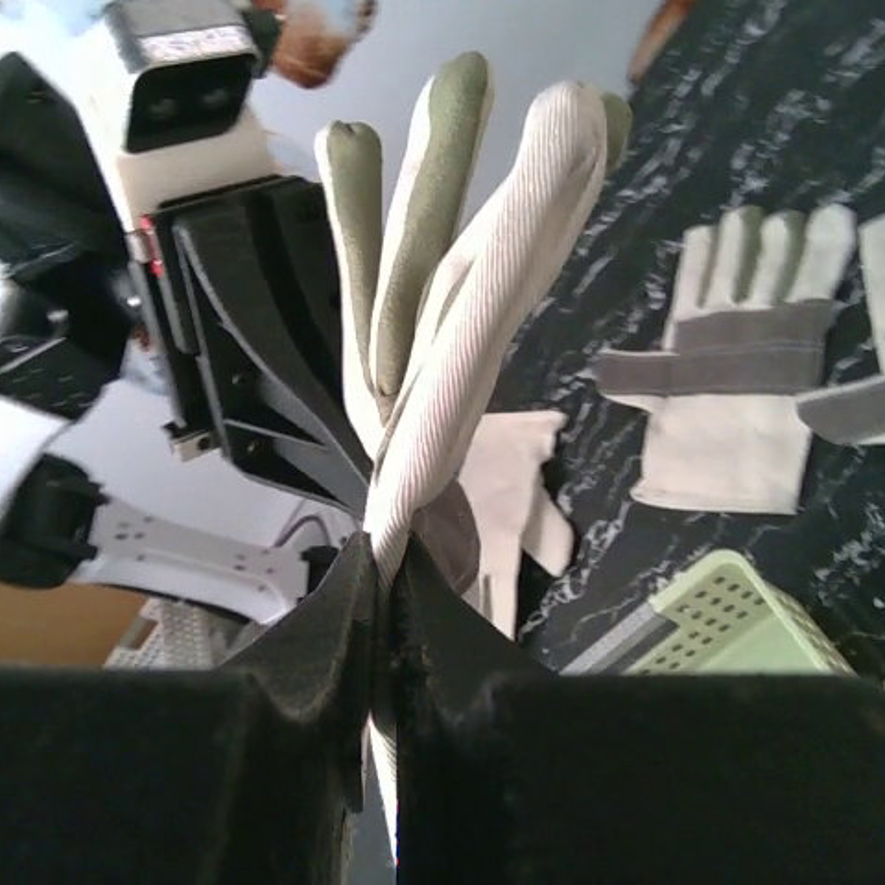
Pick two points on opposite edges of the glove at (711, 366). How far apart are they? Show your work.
Actual size ≈ 26.1 cm
Opposite edges: (681, 509), (746, 206)
Size in pixels = sqrt((746 - 681)^2 + (509 - 206)^2) = 310 px
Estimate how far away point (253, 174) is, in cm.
25.9
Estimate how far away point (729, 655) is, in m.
0.488
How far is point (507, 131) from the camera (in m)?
0.850
